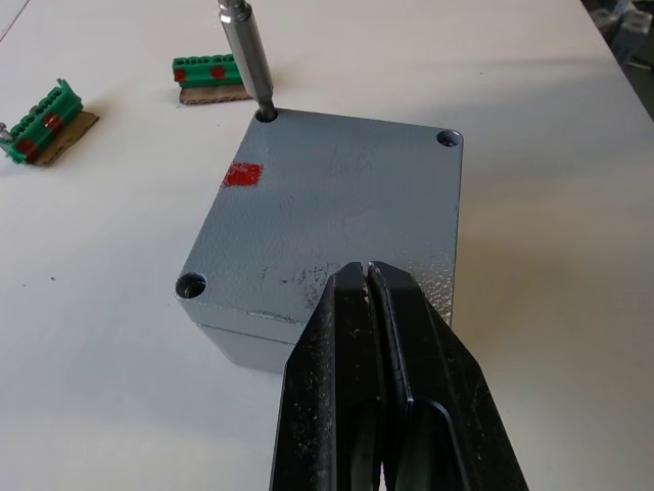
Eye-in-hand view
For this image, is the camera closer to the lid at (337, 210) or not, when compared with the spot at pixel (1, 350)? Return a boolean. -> true
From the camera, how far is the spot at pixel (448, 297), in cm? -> about 10 cm
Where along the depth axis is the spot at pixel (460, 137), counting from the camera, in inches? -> about 5 in
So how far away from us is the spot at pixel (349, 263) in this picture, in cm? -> about 10 cm
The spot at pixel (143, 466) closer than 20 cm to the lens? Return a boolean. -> true
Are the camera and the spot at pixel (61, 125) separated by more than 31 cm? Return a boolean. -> false
